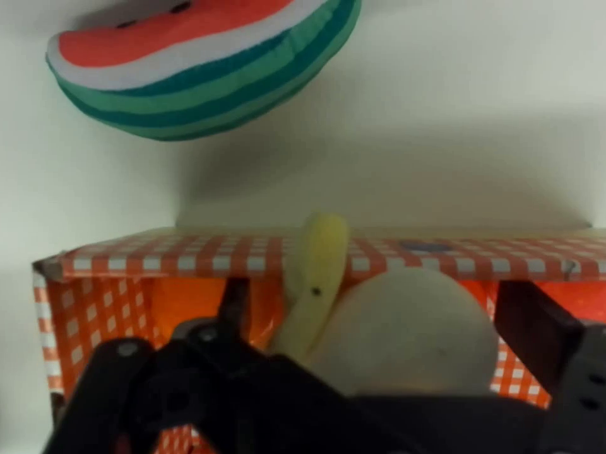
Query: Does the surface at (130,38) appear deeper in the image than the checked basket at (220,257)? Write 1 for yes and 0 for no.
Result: 1
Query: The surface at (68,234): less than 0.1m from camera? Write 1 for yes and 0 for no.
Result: 0
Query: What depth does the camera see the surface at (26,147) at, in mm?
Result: approx. 224mm
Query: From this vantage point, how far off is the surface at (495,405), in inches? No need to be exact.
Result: approx. 4in
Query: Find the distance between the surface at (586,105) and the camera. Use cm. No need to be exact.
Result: approx. 23cm
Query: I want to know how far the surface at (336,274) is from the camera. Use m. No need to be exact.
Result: approx. 0.14m
